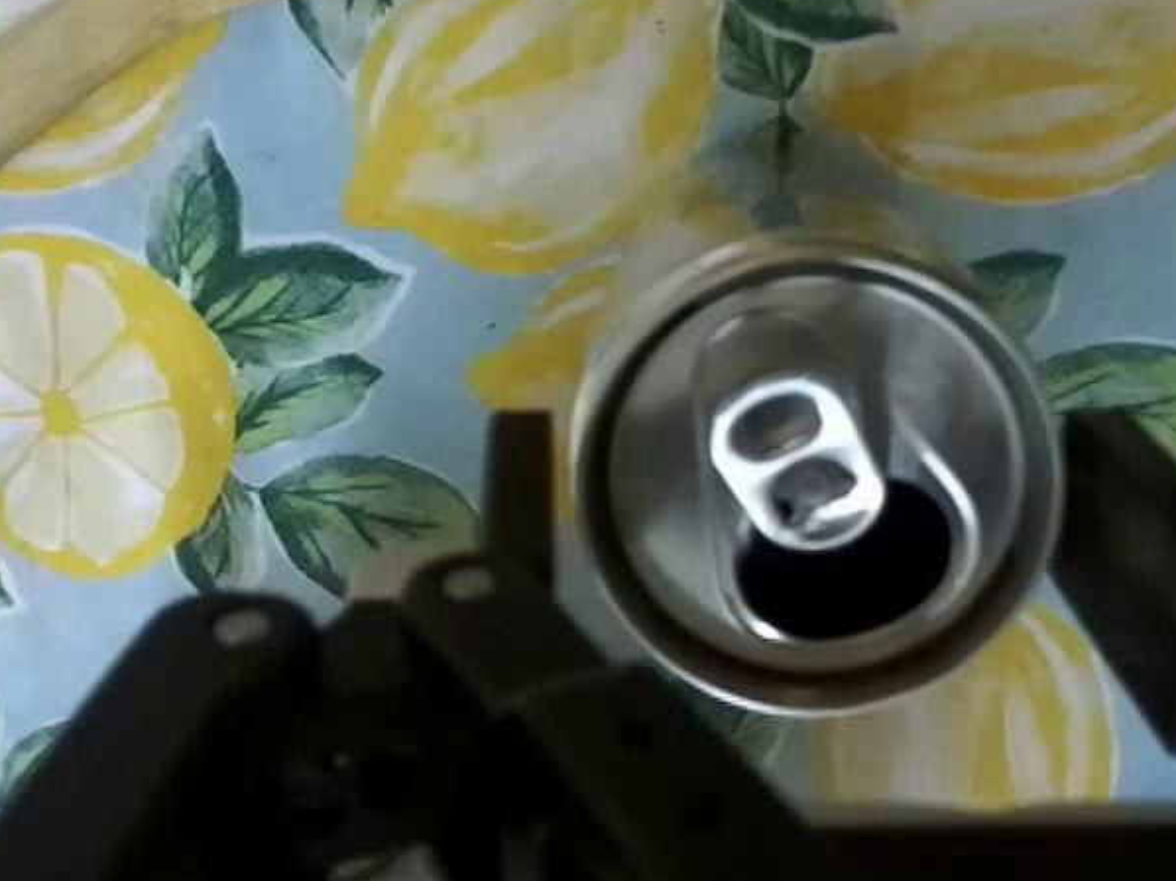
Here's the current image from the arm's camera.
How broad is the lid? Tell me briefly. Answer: The span of the lid from edge to edge is 5.4 cm.
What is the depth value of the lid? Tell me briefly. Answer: From the viewpoint of this photo, the lid is 15.6 cm away.
